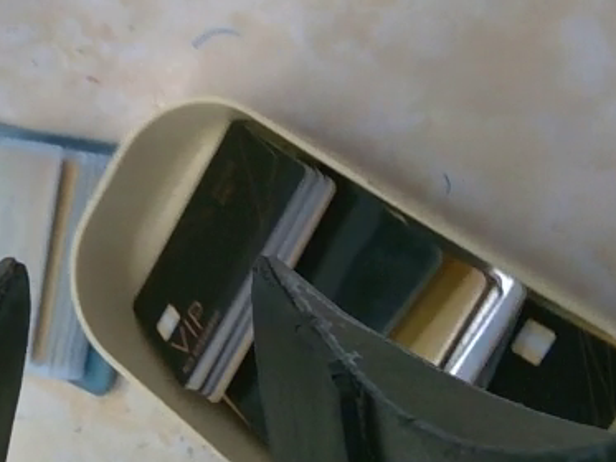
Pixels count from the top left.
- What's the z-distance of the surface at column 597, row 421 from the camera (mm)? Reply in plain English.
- The z-distance from the camera to the surface at column 597, row 421 is 230 millimeters.
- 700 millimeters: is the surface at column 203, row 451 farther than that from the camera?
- no
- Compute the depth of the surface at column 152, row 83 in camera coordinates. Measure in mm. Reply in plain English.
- The surface at column 152, row 83 appears at a camera distance of 292 millimeters.
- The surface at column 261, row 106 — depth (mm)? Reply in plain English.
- The surface at column 261, row 106 appears at a camera distance of 277 millimeters.
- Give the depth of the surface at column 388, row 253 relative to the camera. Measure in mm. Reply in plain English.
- The surface at column 388, row 253 lies at roughly 232 millimeters from the camera.
